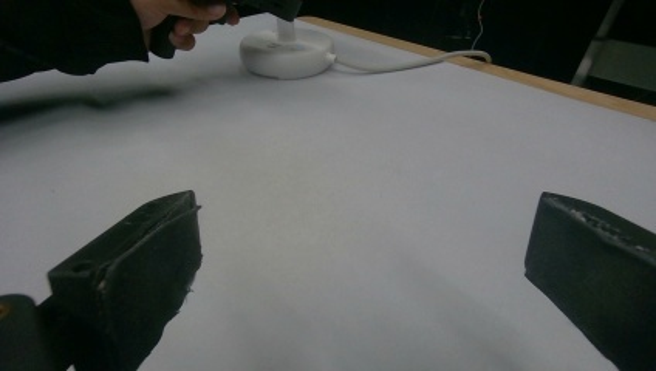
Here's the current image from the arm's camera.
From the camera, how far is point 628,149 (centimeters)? 28.9 centimeters
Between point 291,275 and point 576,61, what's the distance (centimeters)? 156.0 centimeters
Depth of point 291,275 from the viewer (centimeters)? 18.6 centimeters
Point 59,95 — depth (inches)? 14.1 inches
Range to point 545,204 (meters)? 0.083 meters
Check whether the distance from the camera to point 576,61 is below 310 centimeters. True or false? true
